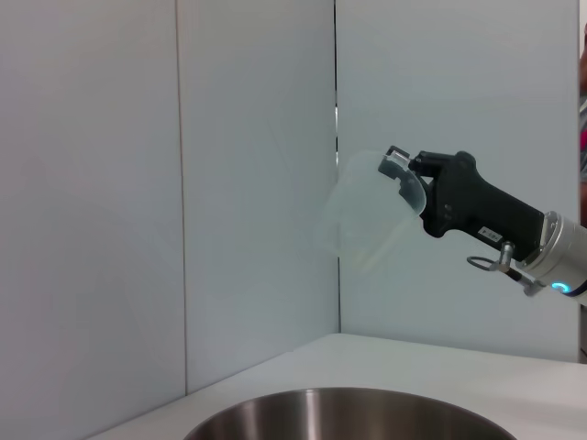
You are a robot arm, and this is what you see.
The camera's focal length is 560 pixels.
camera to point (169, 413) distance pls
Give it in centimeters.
Somewhere near 65.5 centimeters.
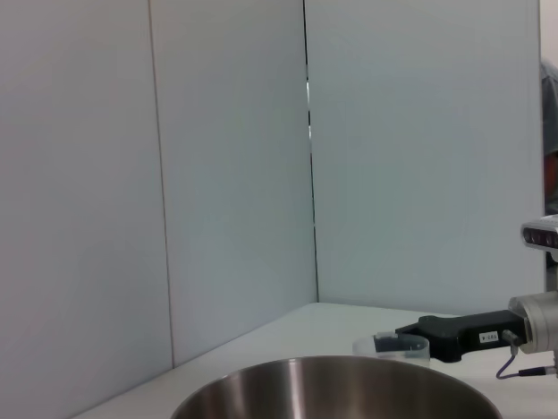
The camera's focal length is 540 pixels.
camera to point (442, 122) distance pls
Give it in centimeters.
Somewhere near 92.5 centimeters.
